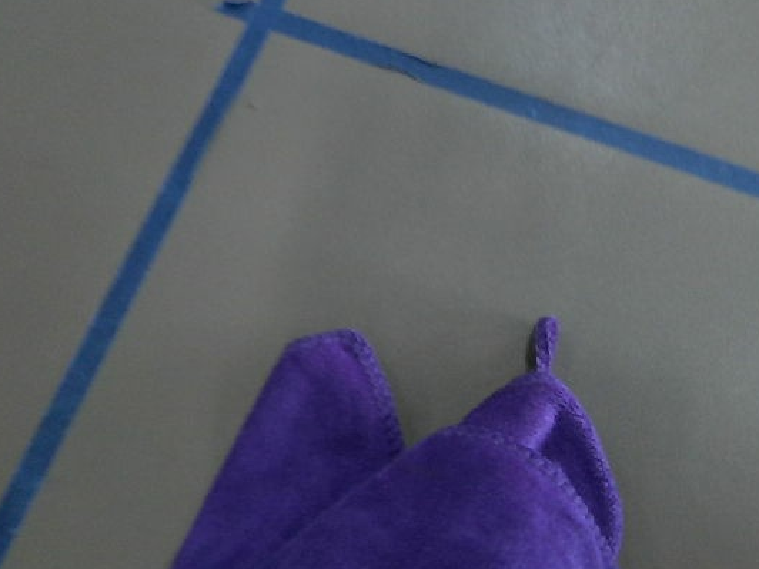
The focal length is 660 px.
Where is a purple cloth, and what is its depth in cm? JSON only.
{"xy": [501, 504], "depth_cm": 17.9}
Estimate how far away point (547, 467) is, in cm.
19.2
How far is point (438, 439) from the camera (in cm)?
20.0
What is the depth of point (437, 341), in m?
0.234
